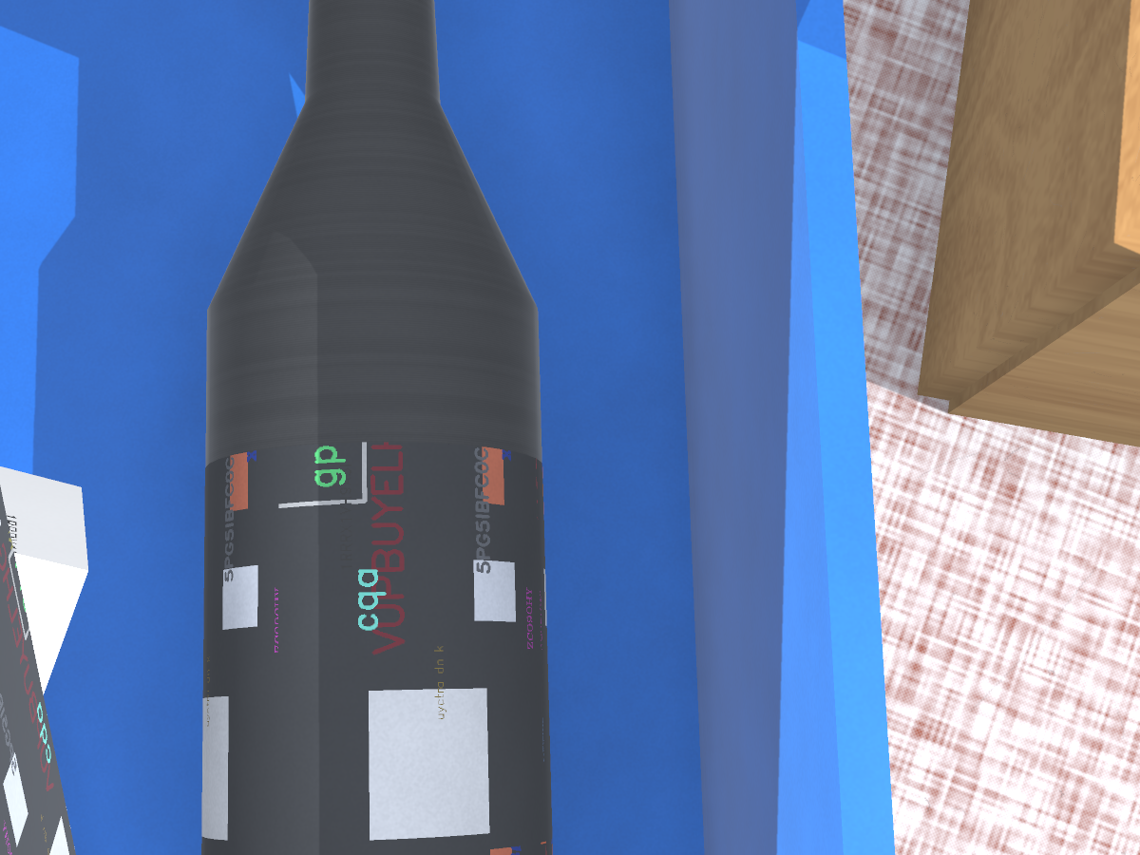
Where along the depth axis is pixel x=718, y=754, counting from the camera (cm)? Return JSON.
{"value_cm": 37.4}

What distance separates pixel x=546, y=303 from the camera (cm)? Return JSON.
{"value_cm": 42.6}

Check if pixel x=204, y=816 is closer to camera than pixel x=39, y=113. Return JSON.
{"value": true}

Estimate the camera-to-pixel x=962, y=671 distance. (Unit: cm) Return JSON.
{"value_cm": 41.7}

